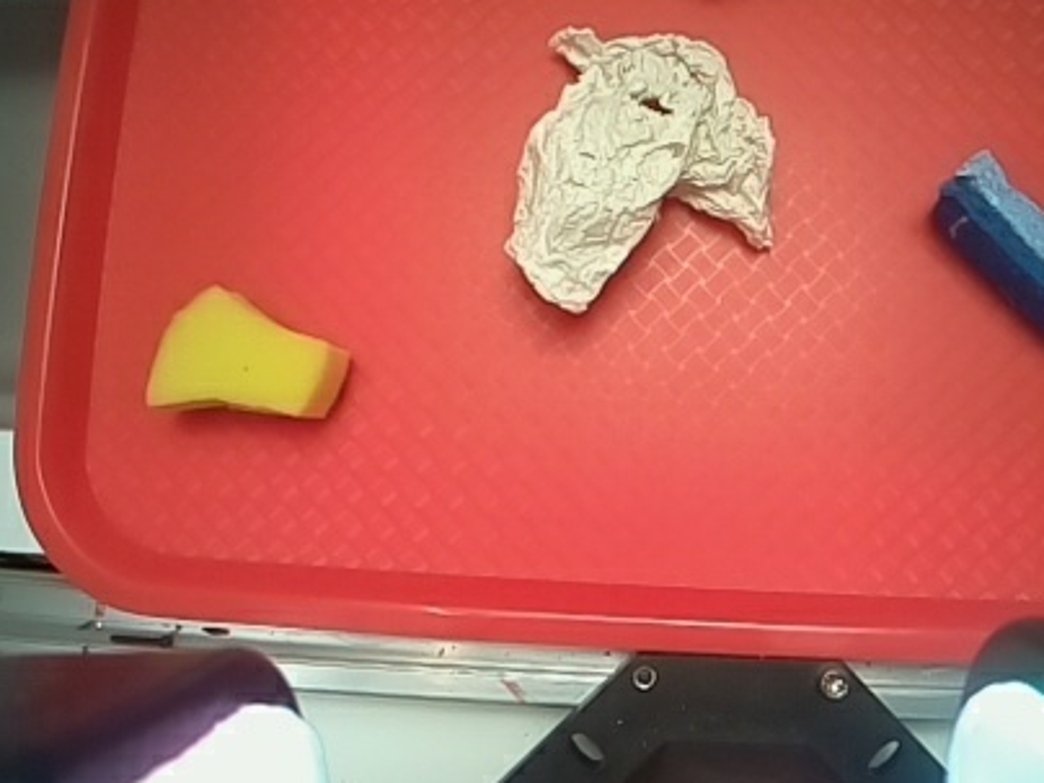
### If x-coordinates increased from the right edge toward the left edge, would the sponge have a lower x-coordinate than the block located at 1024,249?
no

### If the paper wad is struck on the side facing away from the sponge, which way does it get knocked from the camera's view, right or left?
left

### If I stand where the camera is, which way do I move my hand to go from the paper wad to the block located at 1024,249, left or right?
right

